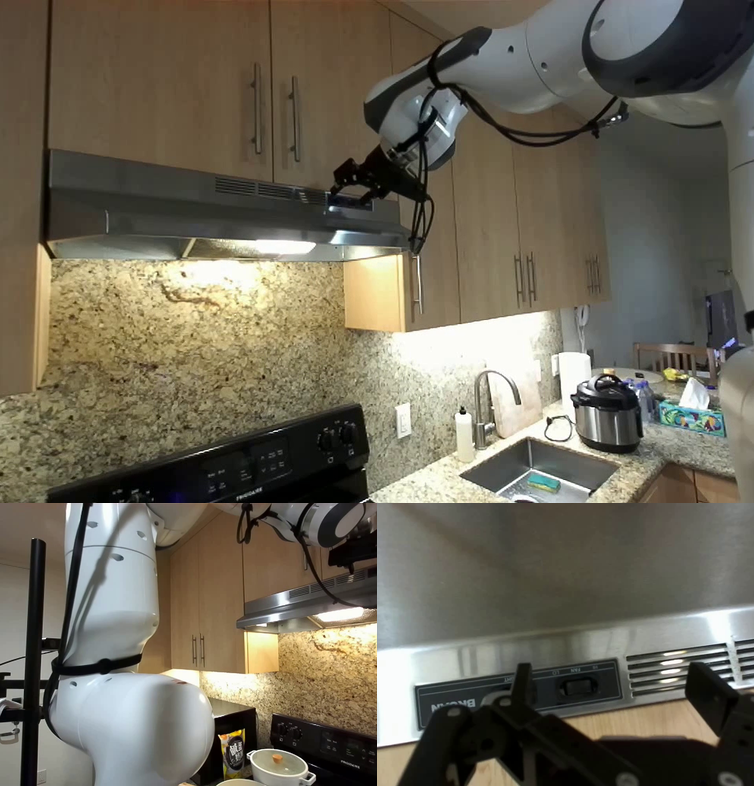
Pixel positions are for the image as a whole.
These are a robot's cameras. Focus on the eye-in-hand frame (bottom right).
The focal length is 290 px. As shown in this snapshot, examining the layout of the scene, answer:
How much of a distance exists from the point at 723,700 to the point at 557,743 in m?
0.084

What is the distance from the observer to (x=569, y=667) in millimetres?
211

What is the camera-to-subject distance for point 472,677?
202 millimetres

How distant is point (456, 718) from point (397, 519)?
80mm

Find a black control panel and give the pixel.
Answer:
(549,695)

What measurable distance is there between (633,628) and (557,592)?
7.8 centimetres

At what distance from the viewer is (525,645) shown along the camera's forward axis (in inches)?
8.22

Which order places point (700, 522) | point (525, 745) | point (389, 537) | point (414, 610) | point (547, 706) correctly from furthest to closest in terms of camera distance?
point (547, 706), point (414, 610), point (700, 522), point (389, 537), point (525, 745)

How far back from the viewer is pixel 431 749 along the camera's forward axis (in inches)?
3.41

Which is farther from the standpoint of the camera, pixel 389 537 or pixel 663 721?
pixel 663 721

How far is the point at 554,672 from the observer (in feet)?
0.687

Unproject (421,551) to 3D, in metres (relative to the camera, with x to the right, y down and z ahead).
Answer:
(-0.063, -0.041, 0.125)

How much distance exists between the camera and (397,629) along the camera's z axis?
17.7cm

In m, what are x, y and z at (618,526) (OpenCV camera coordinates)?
(0.024, -0.054, 0.133)

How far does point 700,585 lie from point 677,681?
73mm

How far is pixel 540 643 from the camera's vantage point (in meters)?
0.210

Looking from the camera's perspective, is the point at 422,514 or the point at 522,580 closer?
the point at 422,514

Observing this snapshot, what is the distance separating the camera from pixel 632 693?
21.5 centimetres

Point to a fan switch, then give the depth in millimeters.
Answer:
[578,687], 204 millimeters
